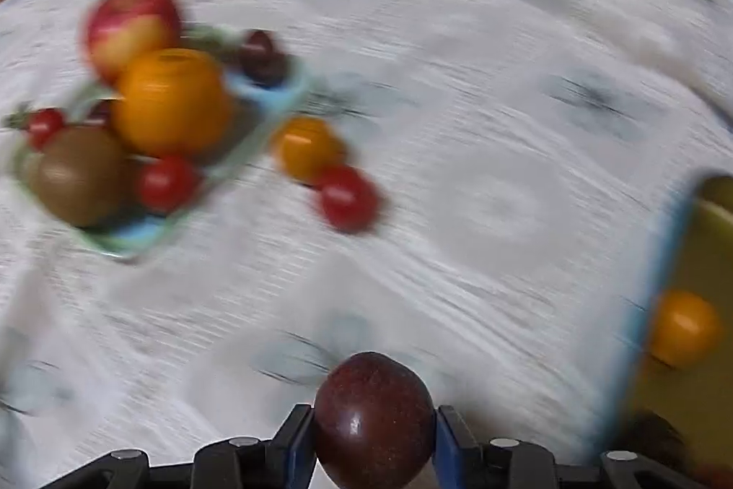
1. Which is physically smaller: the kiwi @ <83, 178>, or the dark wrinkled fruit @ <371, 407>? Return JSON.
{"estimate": "dark wrinkled fruit"}
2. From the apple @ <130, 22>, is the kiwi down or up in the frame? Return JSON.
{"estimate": "down"}
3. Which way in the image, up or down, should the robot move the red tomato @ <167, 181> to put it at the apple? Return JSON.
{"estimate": "up"}
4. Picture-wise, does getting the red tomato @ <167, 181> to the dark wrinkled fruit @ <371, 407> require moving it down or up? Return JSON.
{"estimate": "down"}
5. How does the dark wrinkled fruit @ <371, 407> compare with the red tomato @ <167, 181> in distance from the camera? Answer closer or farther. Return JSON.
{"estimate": "closer"}
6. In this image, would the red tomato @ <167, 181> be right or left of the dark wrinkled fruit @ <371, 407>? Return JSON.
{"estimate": "left"}
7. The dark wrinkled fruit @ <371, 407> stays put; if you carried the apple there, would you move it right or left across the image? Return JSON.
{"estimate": "right"}
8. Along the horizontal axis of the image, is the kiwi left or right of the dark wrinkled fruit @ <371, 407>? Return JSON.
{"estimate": "left"}
